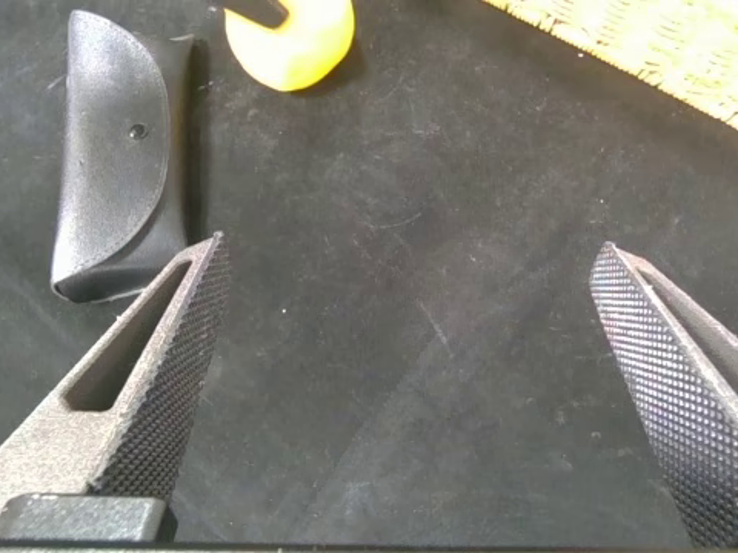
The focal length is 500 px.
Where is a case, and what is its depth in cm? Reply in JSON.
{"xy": [116, 154], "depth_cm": 27.5}
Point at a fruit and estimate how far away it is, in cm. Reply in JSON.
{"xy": [288, 31], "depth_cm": 26.8}
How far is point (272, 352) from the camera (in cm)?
27.2
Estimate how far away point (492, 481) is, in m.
0.244
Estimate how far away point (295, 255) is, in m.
0.282
